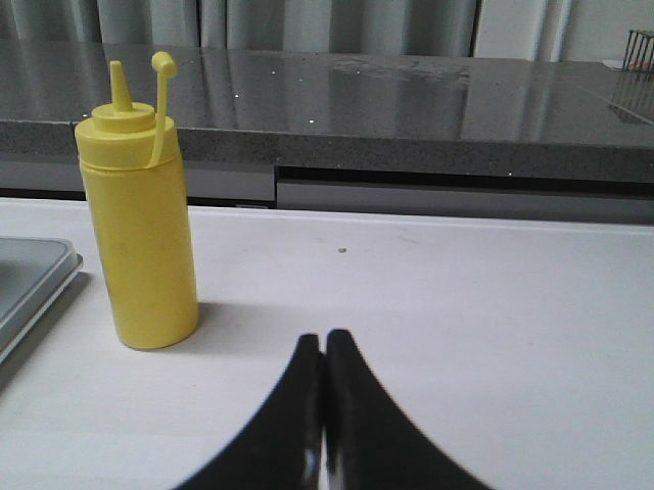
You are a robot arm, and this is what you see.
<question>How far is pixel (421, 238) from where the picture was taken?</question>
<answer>approx. 54.4 cm</answer>
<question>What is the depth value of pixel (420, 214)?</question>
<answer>approx. 60.2 cm</answer>
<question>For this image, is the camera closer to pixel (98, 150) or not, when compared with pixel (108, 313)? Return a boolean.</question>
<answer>true</answer>
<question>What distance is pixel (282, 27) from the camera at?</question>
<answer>approx. 112.0 cm</answer>
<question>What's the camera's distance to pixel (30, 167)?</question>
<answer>approx. 60.2 cm</answer>
